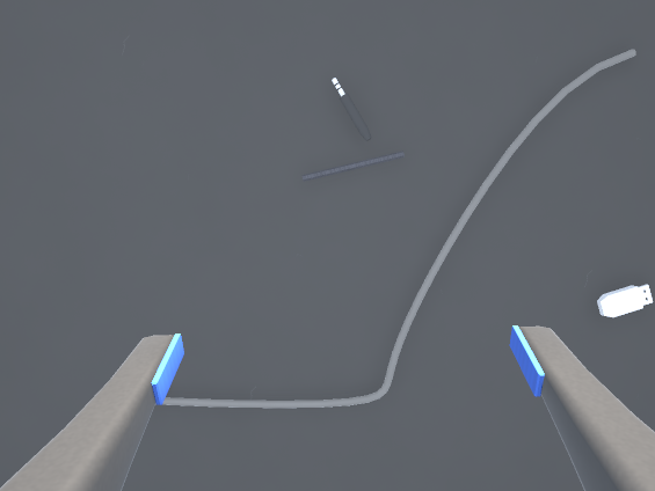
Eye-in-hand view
how far away is the plug near 624,300 from the spot at pixel 504,273
Report lengths in millimetres. Just the number.
90
Quick one: depth of the plug near 624,300 (millimetres)? Just the number.
385
How far would I have to move to get from the spot at pixel 460,439 to the spot at pixel 388,277 in a straight line (millimetres)? Just the number.
136
Need depth of the spot at pixel 106,242 from the camera. Report lengths in millimetres. Just the number.
383
Let me know the depth of the spot at pixel 388,277. Report lengths in millimetres. Just the number.
389
Can you measure the spot at pixel 106,242 to the spot at pixel 198,53 (millimetres)? Just the number.
150
Camera distance of the spot at pixel 45,89 (millimetres)? Just the number.
377
please estimate depth for the spot at pixel 198,53
Report lengths in millimetres. Just the number.
378
